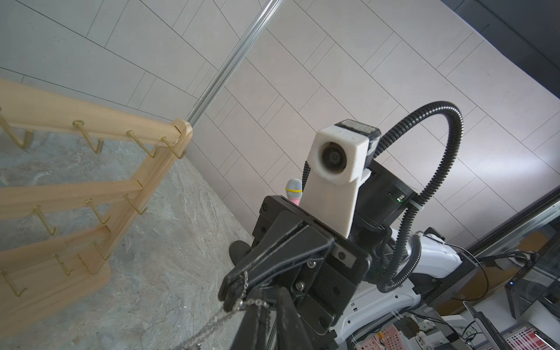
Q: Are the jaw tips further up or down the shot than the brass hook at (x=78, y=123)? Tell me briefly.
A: The jaw tips are further down in the shot.
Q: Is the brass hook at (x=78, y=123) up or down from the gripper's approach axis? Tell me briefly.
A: It's up.
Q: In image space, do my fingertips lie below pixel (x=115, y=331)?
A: No.
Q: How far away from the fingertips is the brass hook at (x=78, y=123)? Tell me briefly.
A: About 17.4 centimetres.
